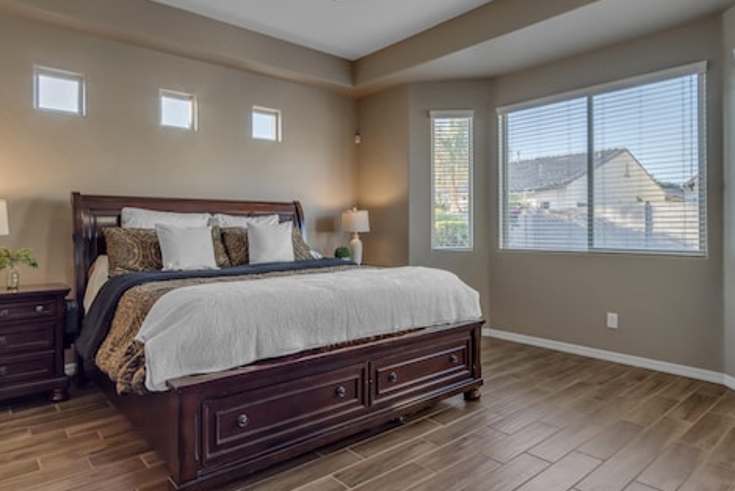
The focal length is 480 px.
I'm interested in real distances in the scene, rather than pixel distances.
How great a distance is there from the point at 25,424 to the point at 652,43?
5378 millimetres

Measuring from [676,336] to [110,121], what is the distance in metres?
5.05

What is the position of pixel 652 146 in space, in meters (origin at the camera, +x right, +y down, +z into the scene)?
(2.41, -0.83, 4.04)

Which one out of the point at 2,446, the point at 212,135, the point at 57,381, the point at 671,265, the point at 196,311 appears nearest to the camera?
the point at 196,311

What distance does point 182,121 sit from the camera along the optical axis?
456cm

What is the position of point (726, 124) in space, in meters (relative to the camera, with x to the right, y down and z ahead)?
(2.70, -0.91, 3.59)

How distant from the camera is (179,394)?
202 cm

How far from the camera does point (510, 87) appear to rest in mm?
5037

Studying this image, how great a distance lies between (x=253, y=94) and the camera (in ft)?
16.3

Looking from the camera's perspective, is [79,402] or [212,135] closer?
[79,402]

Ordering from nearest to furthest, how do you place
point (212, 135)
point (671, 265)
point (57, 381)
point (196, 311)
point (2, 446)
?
point (196, 311)
point (2, 446)
point (57, 381)
point (671, 265)
point (212, 135)

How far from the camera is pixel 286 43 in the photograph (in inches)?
191

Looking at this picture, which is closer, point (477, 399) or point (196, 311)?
point (196, 311)

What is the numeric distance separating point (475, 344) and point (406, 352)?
67cm

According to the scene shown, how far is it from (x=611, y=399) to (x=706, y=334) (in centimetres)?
110

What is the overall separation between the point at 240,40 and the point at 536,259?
3592 mm

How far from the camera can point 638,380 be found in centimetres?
375

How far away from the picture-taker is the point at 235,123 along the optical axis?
15.9 ft

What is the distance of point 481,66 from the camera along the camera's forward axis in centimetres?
479

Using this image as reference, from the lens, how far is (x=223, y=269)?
3689 mm

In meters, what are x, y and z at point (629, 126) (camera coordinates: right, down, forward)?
(2.29, -1.04, 4.18)

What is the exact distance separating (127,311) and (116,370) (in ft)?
1.09

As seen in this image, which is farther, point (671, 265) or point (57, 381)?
point (671, 265)
